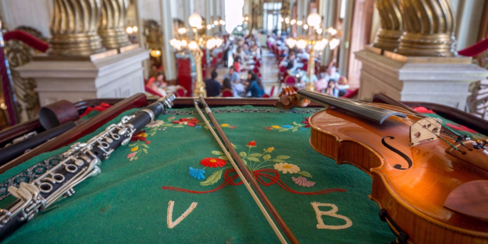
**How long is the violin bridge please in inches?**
Somewhere around 1.5 inches.

